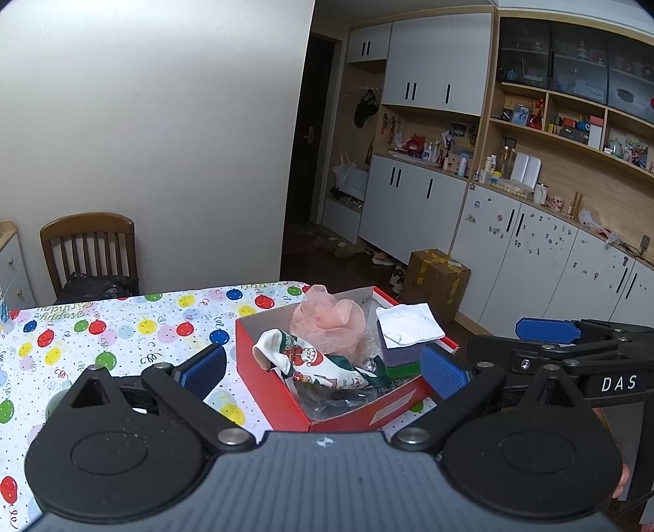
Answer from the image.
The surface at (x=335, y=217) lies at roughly 126 inches from the camera.
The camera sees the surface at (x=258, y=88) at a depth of 45 inches.
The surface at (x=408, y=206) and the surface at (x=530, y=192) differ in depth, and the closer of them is the surface at (x=530, y=192).
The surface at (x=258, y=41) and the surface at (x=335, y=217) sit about 89 inches from each other.
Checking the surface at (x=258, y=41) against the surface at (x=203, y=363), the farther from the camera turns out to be the surface at (x=258, y=41).
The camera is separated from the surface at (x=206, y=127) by 43 inches.
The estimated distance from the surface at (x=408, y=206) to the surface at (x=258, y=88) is 62 inches.
